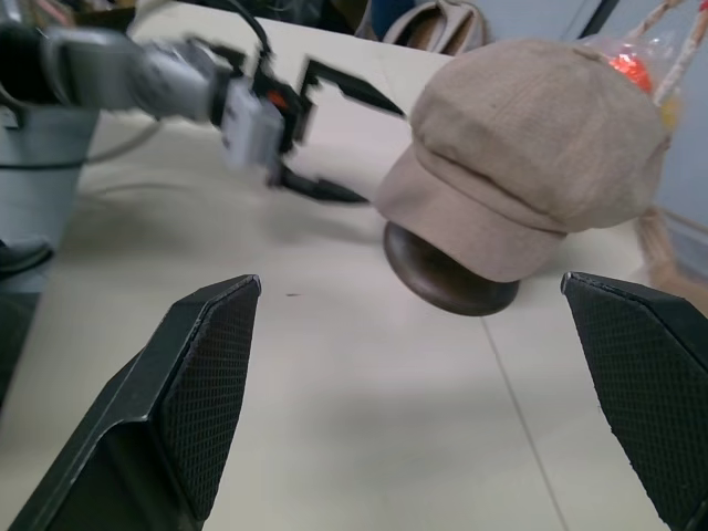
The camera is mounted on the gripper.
> For this image, is the cap at (531, 144) less than 0.1 m away from the camera? True or false?
False.
> For this image, is pixel (147, 361) less than 0.027 m away from the camera? True or false?
False.
> For this image, is pixel (211, 446) less than 0.1 m away from the camera? True or false?
True.
> For this image, is pixel (674, 384) less than 0.1 m away from the camera? True or false?
True.
> For this image, is pixel (541, 56) less than 0.5 m away from the camera? True or false?
True.
> For this image, is pixel (206, 501) less than 0.11 m away from the camera? True or false?
True.
